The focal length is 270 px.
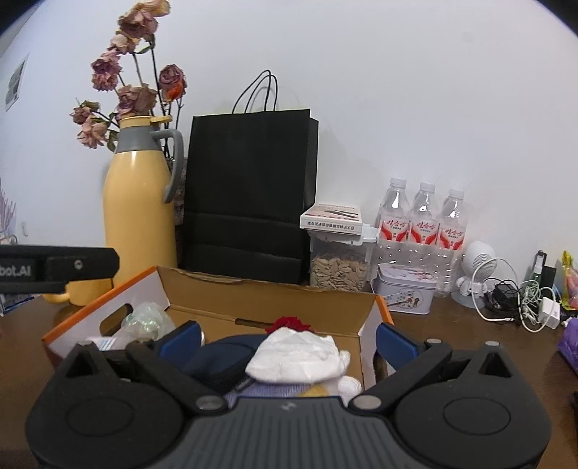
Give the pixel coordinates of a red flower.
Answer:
[291,323]

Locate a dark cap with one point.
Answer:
[220, 355]

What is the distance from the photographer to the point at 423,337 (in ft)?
1.195

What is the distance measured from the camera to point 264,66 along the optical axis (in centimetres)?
49.2

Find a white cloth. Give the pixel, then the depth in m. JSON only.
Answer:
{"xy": [300, 357], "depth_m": 0.195}

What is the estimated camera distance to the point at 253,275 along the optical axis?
50.9 centimetres

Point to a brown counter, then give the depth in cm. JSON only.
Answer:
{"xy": [452, 336], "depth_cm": 36.6}

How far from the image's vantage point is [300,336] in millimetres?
241

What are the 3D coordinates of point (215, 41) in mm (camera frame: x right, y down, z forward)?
(-187, -551, 489)

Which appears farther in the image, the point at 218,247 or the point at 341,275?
the point at 218,247

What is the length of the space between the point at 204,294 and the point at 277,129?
0.298 meters

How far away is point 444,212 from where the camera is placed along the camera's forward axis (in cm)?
47.7

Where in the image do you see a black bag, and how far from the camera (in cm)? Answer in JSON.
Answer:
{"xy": [249, 195], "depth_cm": 47.7}

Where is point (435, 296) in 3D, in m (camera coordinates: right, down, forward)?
(0.303, 0.074, 0.500)

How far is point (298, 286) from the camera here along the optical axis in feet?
1.139

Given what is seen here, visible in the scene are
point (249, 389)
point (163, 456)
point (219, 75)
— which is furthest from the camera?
point (219, 75)

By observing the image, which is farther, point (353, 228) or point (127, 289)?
point (353, 228)

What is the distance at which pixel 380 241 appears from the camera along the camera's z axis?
0.494 meters

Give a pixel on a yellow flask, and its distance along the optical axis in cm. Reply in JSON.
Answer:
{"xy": [139, 213], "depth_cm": 38.9}

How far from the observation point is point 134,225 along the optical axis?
1.281 feet

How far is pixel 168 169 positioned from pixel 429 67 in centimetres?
57.6

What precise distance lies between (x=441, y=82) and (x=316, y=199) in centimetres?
39.5

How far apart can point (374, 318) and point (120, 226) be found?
417mm
